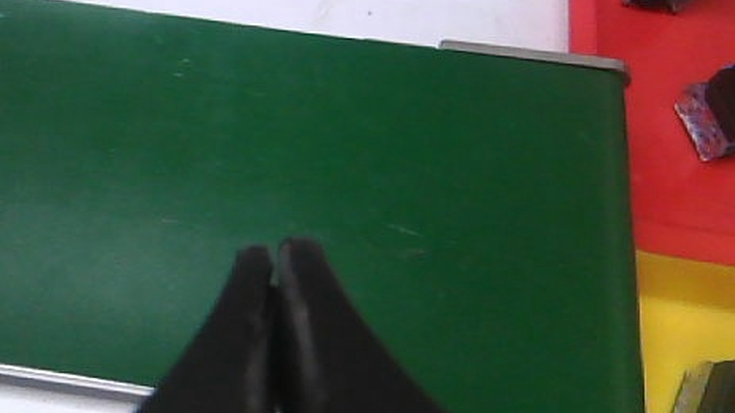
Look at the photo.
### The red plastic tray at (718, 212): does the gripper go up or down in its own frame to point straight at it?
The gripper should go down.

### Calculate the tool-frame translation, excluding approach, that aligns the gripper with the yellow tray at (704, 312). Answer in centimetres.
Move the gripper 18.3 centimetres right and 14.0 centimetres down.

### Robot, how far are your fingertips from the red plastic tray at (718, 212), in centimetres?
That's about 32.1 centimetres.

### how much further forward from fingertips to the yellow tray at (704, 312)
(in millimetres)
That'd be 192 millimetres.

